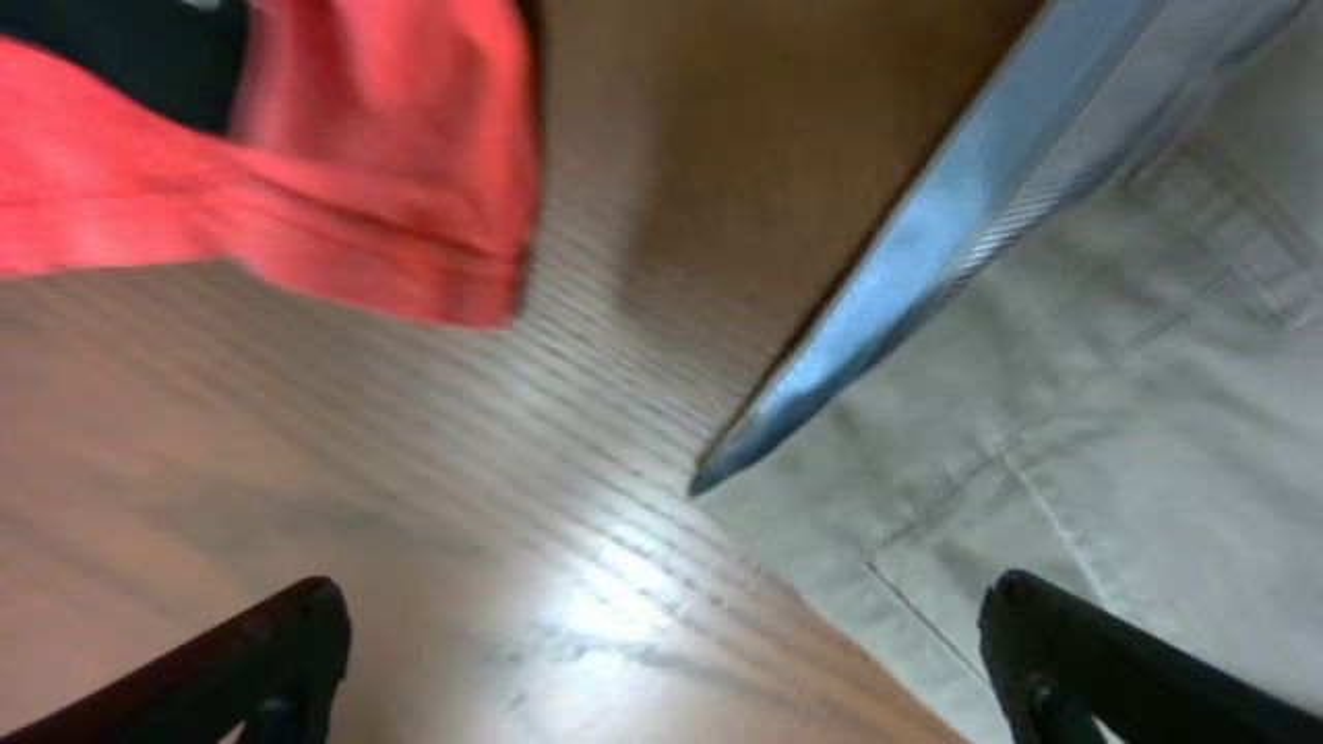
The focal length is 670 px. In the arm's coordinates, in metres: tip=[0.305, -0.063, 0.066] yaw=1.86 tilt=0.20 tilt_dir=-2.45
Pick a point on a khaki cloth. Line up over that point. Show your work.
Khaki cloth: pixel (1119, 414)
Spot straight below the gripper: (688, 419)
Gap right in the picture ≈ 0.104 m
Gap up in the picture ≈ 0.007 m
Picture right, in the arm's axes = (cos(yaw), sin(yaw)) = (cos(1.86), sin(1.86)) = (-0.285, 0.958)
Picture up, in the arm's axes = (-sin(yaw), cos(yaw)) = (-0.958, -0.285)
Move = gap right · picture right + gap up · picture up = 0.104 · (-0.285, 0.958) + 0.007 · (-0.958, -0.285) = (-0.036, 0.098) m
New position = tip + move = (0.305, -0.063) + (-0.036, 0.098) = (0.269, 0.035) m
Distance to move = √((-0.036)² + 0.098²) = 0.104 m
Lined up already (within 0.02 m)? 0.104 ≥ 0.02, so no
